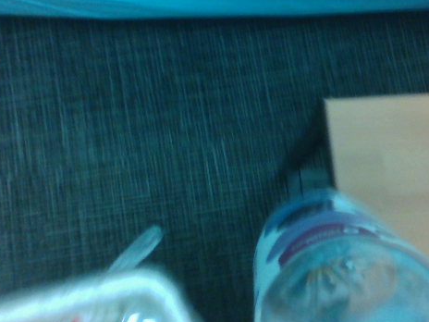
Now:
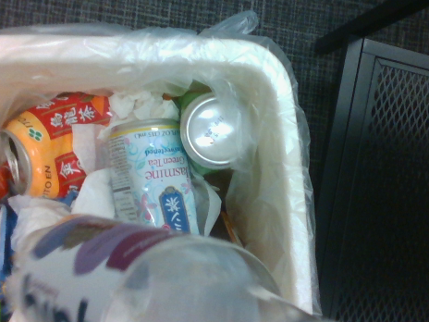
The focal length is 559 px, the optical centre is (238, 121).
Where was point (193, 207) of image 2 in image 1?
out of view
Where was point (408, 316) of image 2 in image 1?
out of view
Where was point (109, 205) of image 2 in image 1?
out of view
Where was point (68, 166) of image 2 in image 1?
out of view
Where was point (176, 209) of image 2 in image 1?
out of view
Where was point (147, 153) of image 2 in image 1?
out of view
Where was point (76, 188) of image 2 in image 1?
out of view
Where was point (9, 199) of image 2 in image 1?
out of view
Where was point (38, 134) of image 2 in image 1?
out of view
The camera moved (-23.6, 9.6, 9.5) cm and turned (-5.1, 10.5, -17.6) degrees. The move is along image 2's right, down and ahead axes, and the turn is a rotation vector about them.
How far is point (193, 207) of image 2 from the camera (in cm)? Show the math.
In image 1: out of view, so can't triangulate
Depth by eye ≈ 45.3 cm
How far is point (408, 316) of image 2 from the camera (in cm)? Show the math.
In image 1: out of view, so can't triangulate
Depth by eye ≈ 73.9 cm
